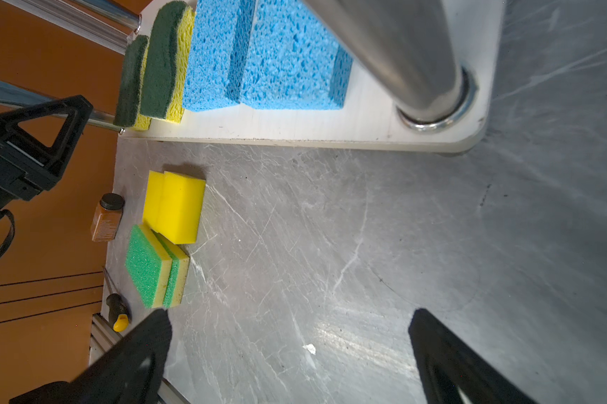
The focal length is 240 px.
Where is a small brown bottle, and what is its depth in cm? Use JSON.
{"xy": [109, 209], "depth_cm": 52.7}
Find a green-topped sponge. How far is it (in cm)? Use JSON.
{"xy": [179, 259], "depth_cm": 33.5}
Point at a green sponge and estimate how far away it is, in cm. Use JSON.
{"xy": [149, 260], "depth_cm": 32.9}
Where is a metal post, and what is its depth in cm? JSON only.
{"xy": [386, 19], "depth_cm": 5.3}
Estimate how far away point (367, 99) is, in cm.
12.3
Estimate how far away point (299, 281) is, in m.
0.219
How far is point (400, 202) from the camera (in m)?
0.169
